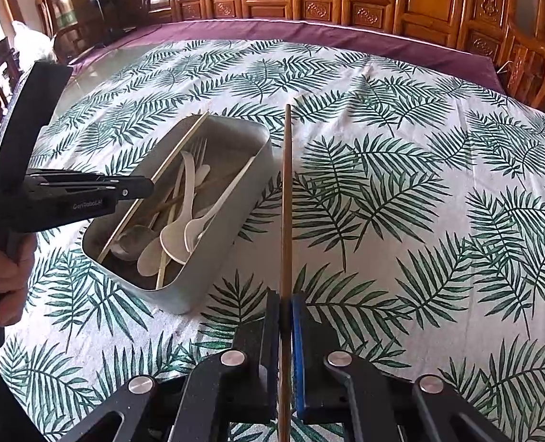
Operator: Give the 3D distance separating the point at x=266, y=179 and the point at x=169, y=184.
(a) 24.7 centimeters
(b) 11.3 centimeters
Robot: (b)
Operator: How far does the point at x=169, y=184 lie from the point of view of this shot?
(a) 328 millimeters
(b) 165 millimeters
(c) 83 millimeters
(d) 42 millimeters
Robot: (a)
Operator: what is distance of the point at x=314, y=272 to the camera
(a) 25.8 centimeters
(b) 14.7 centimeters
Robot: (a)
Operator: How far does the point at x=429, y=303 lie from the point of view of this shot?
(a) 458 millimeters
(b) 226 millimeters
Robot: (b)
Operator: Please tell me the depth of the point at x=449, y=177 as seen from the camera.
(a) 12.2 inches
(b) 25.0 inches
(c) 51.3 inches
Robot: (a)
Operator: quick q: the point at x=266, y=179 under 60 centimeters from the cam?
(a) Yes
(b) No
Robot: (a)
